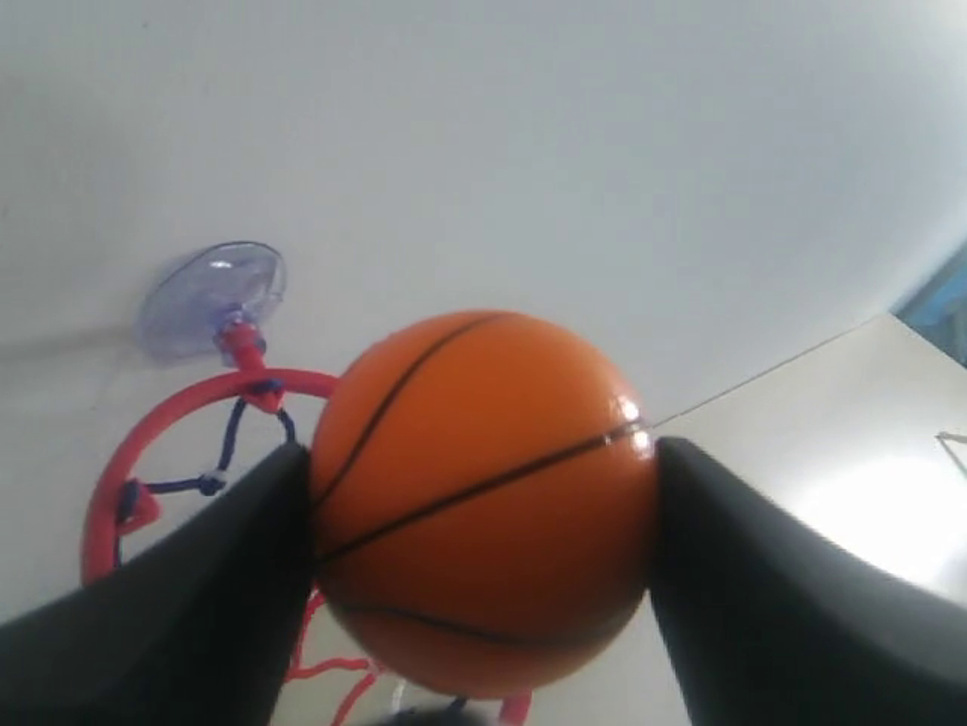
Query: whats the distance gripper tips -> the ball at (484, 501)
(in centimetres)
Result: Estimated at 2.1 cm.
